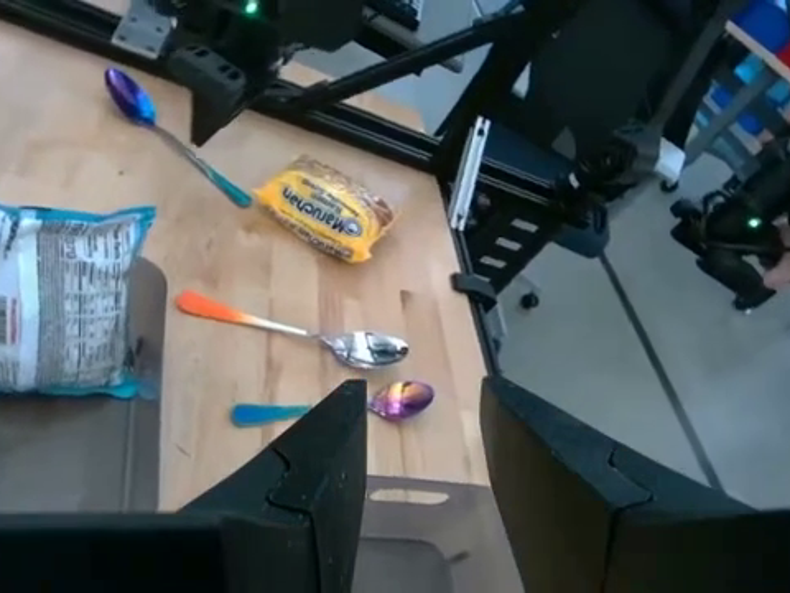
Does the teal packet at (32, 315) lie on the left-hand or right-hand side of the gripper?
left
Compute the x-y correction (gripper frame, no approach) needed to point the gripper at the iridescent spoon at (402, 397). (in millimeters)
right: 15 mm and down: 174 mm
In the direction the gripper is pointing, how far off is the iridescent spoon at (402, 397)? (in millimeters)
~300 mm
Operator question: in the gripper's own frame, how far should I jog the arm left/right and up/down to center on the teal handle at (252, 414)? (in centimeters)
left: 10.1 cm and down: 16.1 cm
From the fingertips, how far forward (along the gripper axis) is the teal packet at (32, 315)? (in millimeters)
~179 mm
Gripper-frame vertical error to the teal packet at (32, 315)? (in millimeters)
down: 53 mm
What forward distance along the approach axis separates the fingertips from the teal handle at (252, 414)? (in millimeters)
~253 mm
